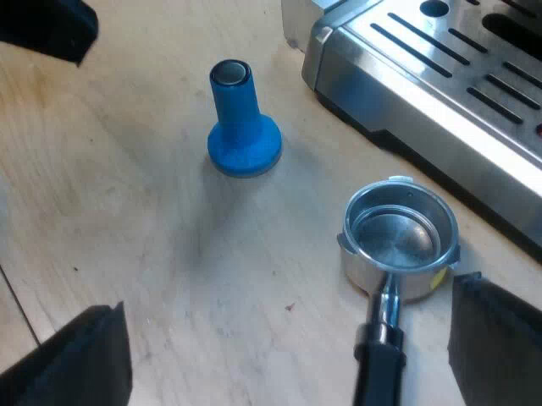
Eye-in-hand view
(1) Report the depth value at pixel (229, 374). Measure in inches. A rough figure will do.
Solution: 11
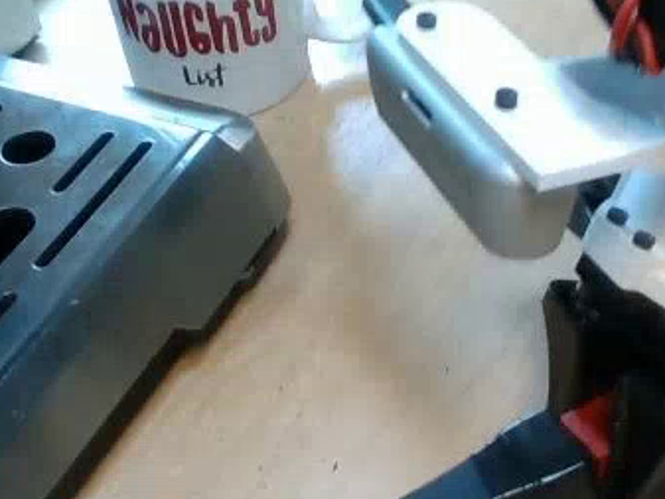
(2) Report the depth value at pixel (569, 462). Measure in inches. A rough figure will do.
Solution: 13
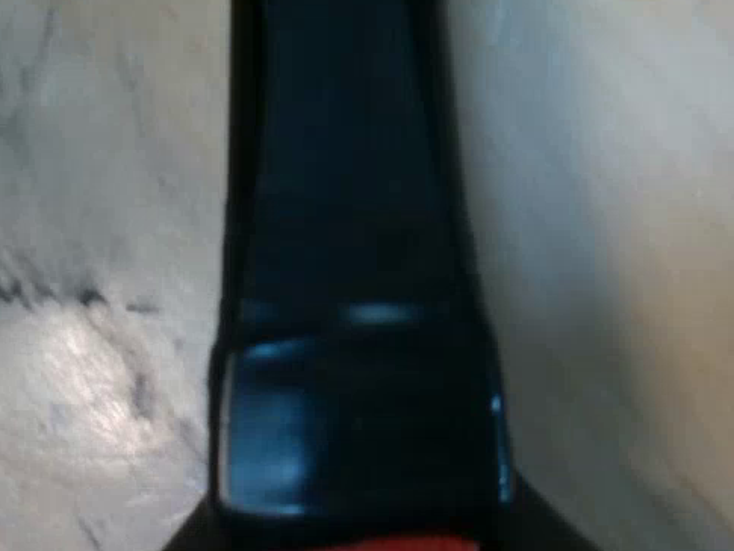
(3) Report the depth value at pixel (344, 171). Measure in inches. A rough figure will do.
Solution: 3
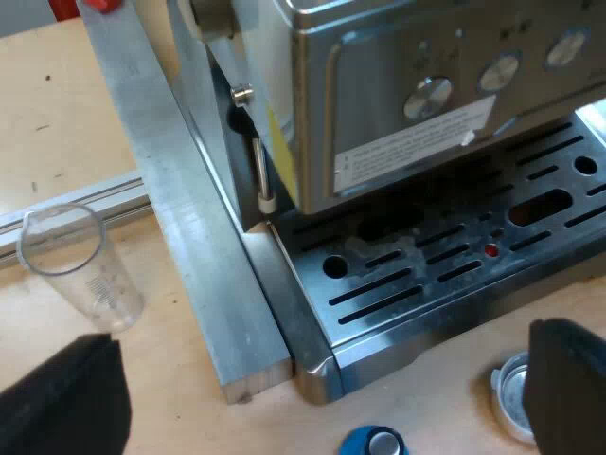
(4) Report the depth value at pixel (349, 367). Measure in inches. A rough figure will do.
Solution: 15
